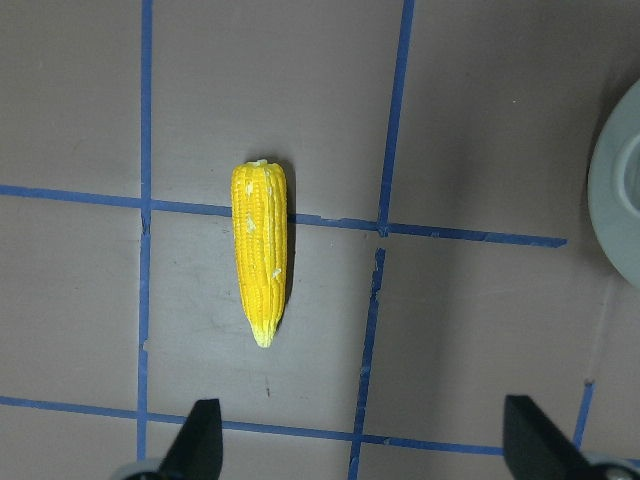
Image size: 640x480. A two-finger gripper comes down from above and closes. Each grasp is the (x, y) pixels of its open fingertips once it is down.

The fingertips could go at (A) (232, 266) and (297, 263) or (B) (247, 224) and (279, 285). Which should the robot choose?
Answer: A

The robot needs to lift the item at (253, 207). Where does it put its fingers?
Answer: [[229, 255], [298, 255]]

